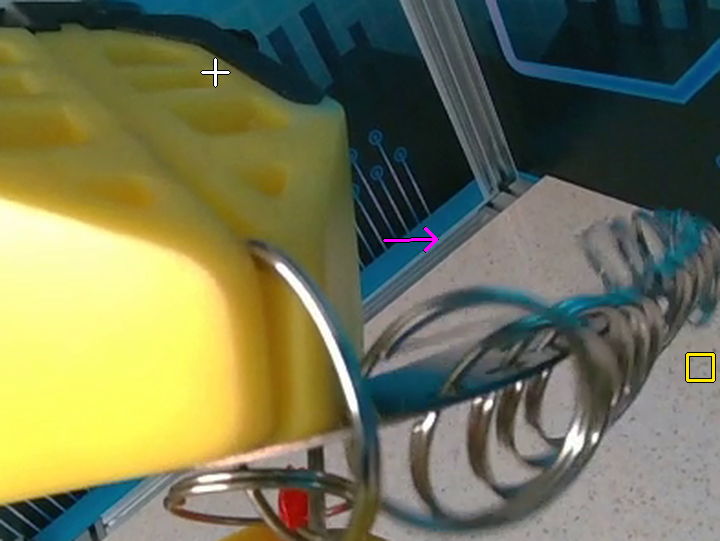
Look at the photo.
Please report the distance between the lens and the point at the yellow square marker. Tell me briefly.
I'd say 0.601 m.
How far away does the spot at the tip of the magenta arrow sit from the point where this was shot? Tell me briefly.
Maybe 0.893 m.
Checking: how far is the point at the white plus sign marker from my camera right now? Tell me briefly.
It's roughly 0.084 m from the lens.
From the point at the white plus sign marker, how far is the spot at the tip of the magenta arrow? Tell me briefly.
Approximately 0.816 m.
